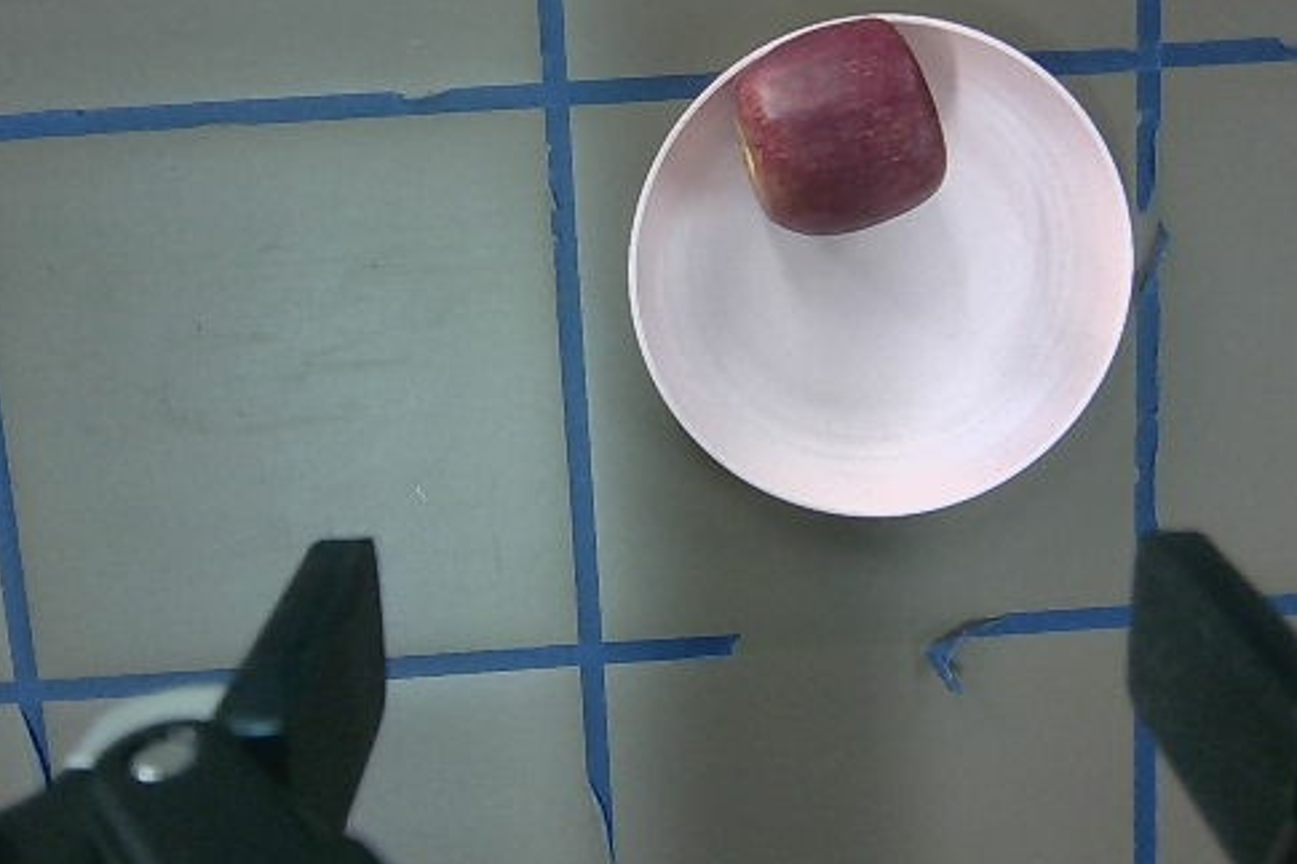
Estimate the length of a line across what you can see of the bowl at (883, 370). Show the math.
Physical span ~ 19.6 cm
Edges: (629, 264), (1132, 264)
Apparent span = 1132 - 629 = 503 px
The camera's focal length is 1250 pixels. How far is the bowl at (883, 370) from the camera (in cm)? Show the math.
Distance = focal length * physical span / apparent span = 1250 * 19.6 / 503 = 48.7 cm
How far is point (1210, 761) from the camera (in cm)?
12.4
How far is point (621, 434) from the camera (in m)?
0.520
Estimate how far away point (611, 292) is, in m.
0.511
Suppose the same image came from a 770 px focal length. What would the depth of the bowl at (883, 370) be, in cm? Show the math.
Distance = focal length * physical span / apparent span = 770 * 19.6 / 503 = 30.0 cm
